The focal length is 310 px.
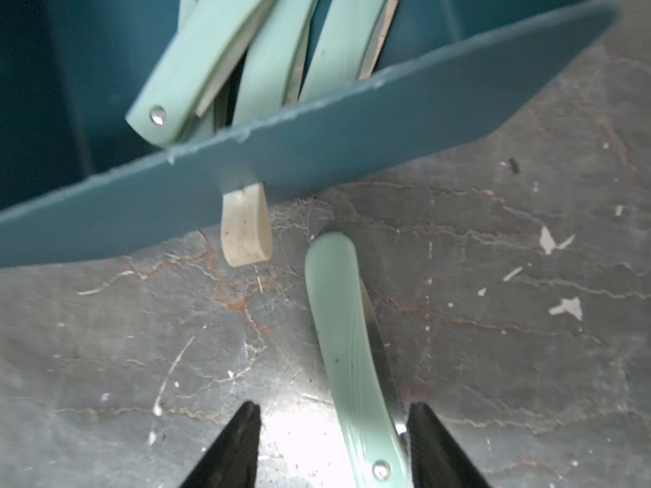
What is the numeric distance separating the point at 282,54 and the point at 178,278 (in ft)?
0.332

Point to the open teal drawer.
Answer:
(343, 123)

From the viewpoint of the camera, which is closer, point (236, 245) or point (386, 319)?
point (236, 245)

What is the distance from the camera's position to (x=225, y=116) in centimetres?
13.5

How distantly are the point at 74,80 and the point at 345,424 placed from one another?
19.1 centimetres

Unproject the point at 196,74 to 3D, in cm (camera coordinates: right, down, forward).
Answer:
(-5.0, -6.1, 12.1)

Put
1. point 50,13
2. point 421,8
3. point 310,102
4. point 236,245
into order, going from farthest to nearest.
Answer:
point 50,13
point 421,8
point 236,245
point 310,102

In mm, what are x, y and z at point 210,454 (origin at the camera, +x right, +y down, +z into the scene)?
(-28, 48, 76)

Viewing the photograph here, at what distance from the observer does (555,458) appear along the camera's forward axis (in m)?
0.111

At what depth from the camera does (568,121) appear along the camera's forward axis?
11.2 centimetres

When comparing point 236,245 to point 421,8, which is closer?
point 236,245

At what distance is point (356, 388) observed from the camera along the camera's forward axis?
0.398 feet

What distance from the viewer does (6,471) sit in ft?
0.530

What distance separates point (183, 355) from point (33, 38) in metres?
0.148

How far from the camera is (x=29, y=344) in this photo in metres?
0.160

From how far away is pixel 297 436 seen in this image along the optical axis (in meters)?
0.131

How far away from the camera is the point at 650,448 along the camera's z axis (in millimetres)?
105

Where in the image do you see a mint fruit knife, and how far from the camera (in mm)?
(350, 346), 122 mm

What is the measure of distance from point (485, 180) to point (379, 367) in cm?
8.2
